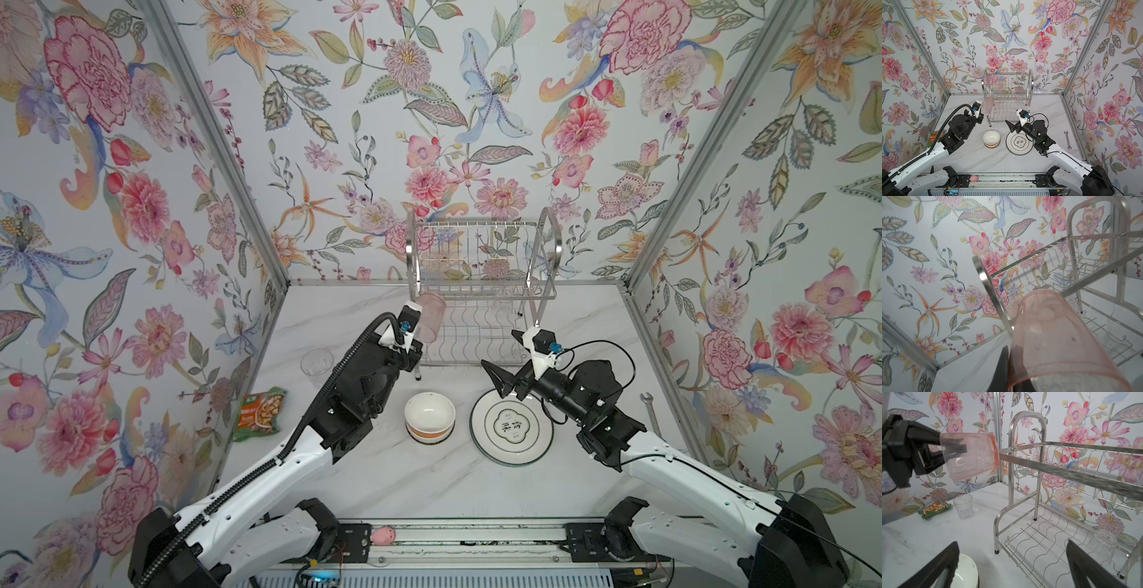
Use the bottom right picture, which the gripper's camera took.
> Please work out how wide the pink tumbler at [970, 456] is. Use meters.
I'd say 0.081 meters.
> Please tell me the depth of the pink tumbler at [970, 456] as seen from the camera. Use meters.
Somewhere near 0.165 meters.
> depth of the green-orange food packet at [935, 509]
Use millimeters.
Its depth is about 550 millimeters.
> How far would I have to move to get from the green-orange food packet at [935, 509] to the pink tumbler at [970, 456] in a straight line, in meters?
Roughly 0.524 meters.
